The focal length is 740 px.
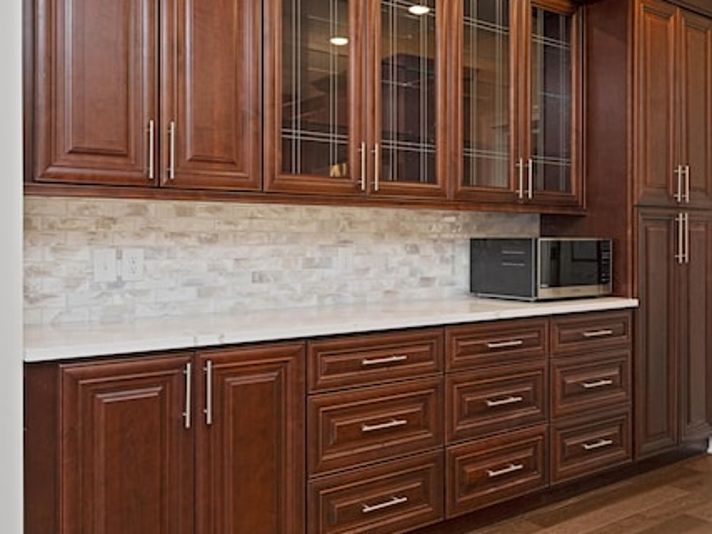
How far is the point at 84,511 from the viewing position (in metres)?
2.09

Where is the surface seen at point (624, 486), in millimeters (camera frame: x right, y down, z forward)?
(1280, 1046, 3440)

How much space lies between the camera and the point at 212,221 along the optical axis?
115 inches

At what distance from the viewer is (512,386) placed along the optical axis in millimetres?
3010

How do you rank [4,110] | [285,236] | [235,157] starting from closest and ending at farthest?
[4,110] → [235,157] → [285,236]

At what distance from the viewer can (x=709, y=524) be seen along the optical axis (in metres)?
2.93

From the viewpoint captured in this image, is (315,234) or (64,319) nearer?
(64,319)

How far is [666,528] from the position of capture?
2.91 metres

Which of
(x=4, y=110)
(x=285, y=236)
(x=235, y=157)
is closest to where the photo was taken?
(x=4, y=110)

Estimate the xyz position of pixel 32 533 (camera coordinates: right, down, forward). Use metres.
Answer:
(-0.84, 0.70, 2.02)

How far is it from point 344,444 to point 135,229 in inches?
42.6

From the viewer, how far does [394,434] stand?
2671 millimetres

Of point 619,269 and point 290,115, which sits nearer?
point 290,115

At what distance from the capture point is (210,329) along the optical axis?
2361 millimetres

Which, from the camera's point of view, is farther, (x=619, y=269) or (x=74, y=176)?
(x=619, y=269)

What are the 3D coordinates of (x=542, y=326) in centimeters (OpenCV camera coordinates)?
(80, 25, 310)

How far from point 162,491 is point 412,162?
1.57m

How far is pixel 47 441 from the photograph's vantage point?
2033 millimetres

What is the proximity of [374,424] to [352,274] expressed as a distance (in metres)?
0.86

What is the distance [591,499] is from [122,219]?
2316 millimetres

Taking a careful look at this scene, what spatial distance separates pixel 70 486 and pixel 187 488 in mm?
331

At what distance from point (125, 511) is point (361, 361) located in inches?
34.0

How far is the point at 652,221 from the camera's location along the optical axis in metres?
3.55
